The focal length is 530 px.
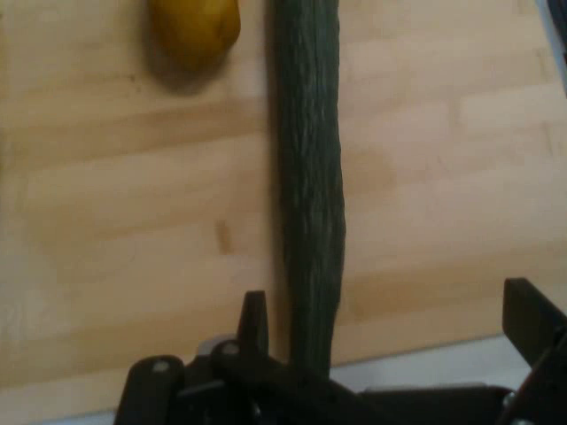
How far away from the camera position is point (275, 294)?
30.0 centimetres

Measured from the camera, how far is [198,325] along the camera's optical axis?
0.296m

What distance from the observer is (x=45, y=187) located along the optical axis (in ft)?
1.023

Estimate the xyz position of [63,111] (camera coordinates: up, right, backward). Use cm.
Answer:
(6.0, -13.2, -32.2)

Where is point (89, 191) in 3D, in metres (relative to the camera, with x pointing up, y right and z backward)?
(0.012, -0.112, -0.312)

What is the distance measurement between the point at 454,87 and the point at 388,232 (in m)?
0.101

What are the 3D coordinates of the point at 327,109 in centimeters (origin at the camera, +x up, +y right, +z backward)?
(5.6, 2.4, -29.4)

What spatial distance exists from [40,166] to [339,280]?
18.5 cm

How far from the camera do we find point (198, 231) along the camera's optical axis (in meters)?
0.307

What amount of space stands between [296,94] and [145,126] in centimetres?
9.4

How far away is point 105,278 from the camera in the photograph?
301mm

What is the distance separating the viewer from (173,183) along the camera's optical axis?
1.029 ft

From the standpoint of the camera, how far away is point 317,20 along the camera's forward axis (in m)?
0.302

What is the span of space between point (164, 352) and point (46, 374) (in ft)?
0.207

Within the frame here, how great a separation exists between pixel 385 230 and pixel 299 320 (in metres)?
0.074

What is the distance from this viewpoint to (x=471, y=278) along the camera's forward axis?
0.304m

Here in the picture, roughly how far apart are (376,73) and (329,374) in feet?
0.593

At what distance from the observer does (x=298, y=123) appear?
0.290m
